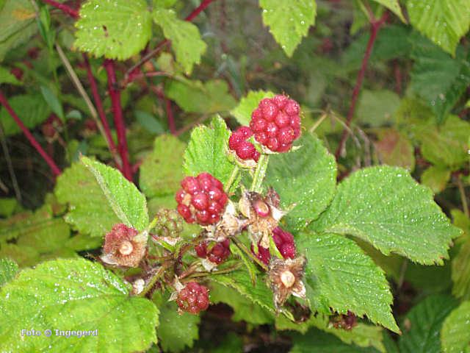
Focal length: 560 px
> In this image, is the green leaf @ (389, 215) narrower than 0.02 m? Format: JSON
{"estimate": false}
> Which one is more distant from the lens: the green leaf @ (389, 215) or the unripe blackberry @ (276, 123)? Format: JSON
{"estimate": "green leaf"}
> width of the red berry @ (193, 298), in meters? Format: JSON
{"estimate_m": 0.010}
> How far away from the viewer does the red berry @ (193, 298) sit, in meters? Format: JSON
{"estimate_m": 0.175}
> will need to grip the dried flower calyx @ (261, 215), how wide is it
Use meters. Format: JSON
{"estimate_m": 0.015}
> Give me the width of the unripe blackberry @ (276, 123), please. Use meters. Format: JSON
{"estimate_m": 0.016}
